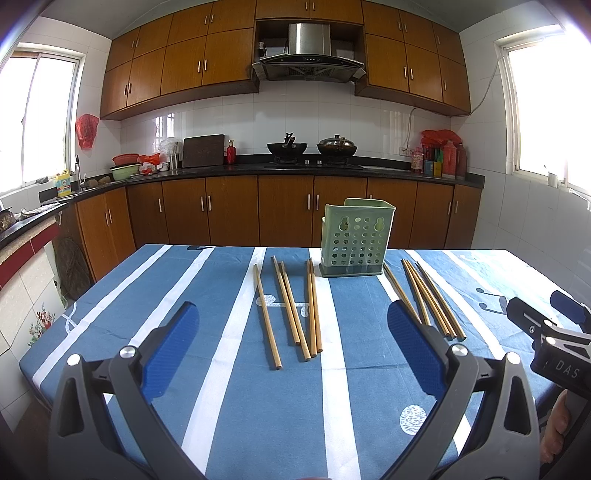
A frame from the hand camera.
How far away from the viewer does the spot at [328, 295] sit?

38.4 centimetres

How far away from the viewer does the spot at [187, 72] sit?

134.3 centimetres

How far away from the viewer does the spot at [369, 99] sit?

178.8 centimetres

How far away from the viewer does the spot at [393, 371] sit?

22.4 centimetres

How far away from the viewer does the spot at [324, 313] sit?

33.8 centimetres

